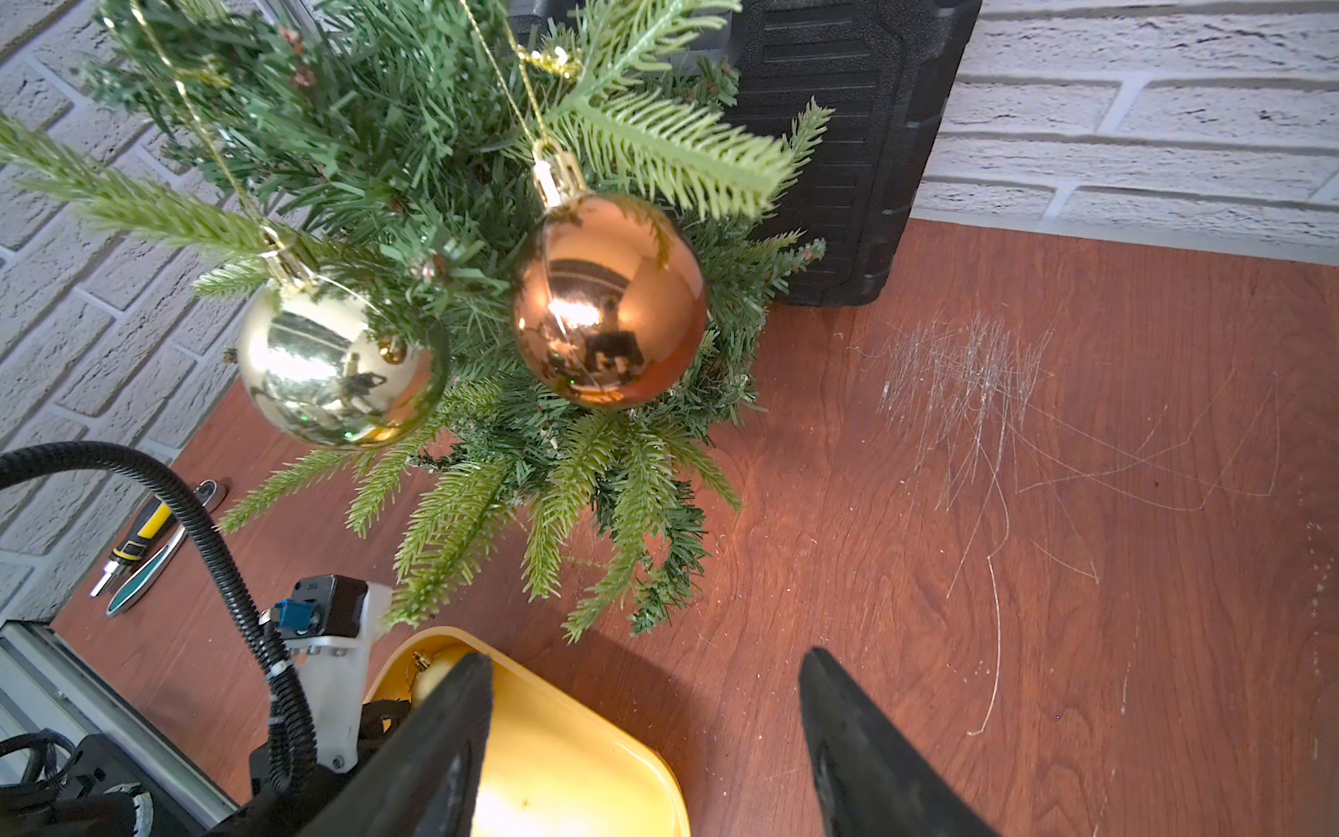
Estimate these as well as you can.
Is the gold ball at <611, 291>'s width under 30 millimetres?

no

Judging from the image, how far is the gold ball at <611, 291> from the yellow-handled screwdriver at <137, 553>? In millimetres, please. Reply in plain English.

They're about 715 millimetres apart.

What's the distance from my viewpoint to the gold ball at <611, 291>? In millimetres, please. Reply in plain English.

Close to 102 millimetres.

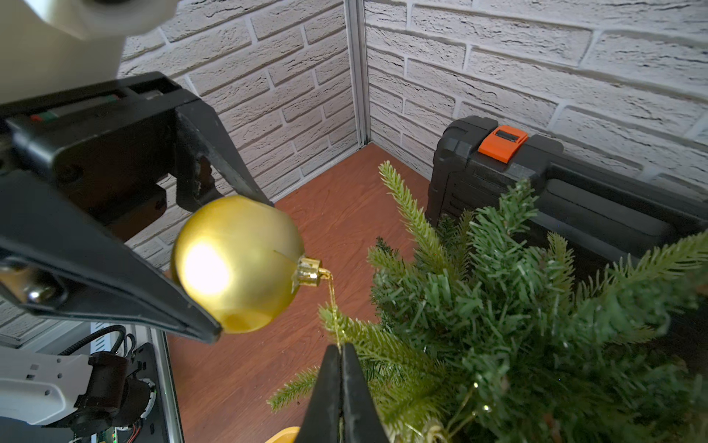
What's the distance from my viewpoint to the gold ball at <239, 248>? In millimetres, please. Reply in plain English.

Close to 96 millimetres.

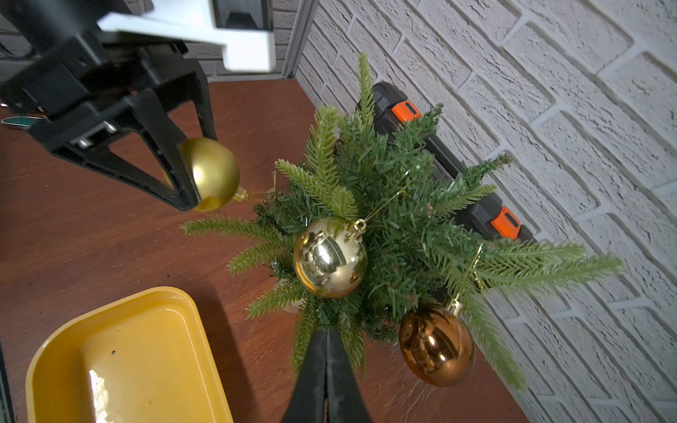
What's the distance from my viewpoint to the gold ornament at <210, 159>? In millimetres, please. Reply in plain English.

Close to 173 millimetres.

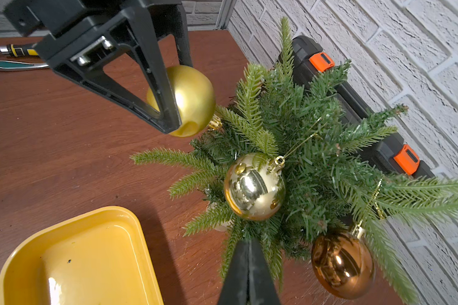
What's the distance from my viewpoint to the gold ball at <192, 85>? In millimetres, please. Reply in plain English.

Close to 172 millimetres.

